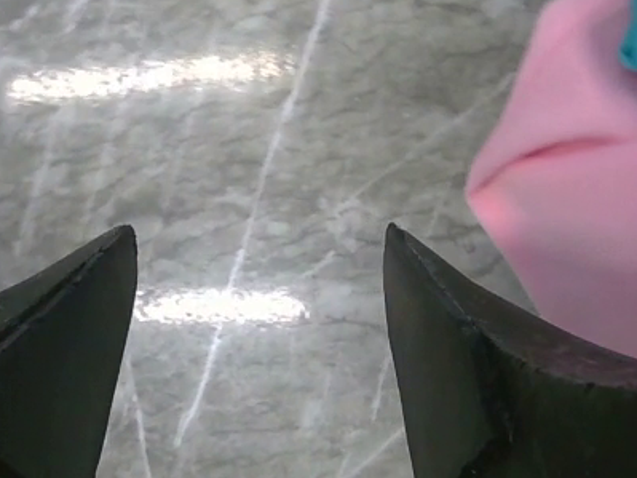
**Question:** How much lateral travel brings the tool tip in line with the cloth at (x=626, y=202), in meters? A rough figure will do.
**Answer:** right by 0.09 meters

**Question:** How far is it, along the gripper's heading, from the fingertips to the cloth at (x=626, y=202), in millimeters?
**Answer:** about 14 millimeters

